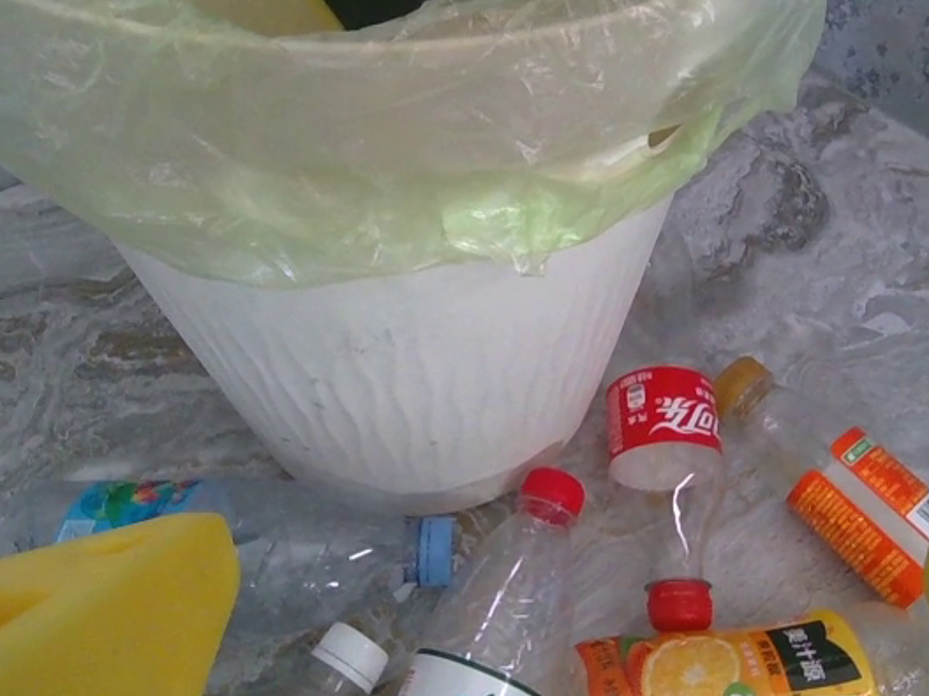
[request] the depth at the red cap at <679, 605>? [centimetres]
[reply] It's 31.8 centimetres away.
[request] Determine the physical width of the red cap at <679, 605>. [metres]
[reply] Best guess: 0.030 metres.
